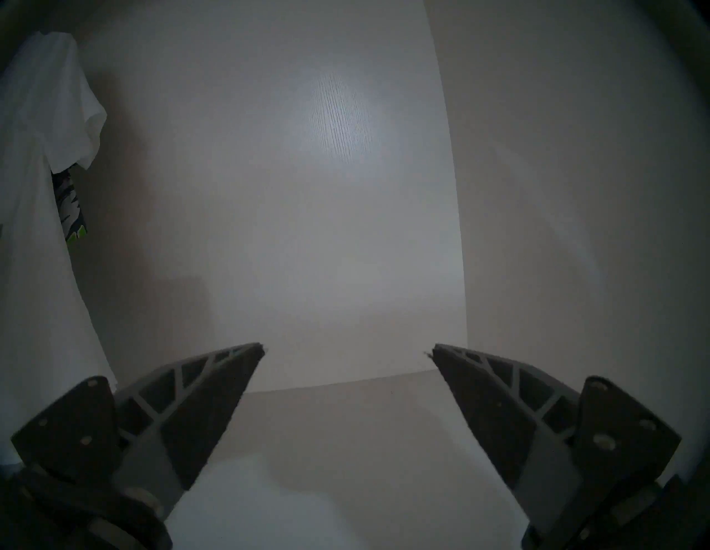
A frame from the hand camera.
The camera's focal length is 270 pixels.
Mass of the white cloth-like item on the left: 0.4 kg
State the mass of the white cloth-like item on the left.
0.4 kg

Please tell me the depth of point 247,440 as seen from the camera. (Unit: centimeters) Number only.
44.3

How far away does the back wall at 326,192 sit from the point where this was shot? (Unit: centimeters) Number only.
47.5

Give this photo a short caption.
Open gripper facing a pale panel

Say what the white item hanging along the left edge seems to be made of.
It seems to be made of soft fabric.

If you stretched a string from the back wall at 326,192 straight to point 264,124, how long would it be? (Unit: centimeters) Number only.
15.9

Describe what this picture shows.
Two dark gripper fingers reach into a dim, empty-looking space with plain pale surfaces, and a white cloth-like item hangs at the left.

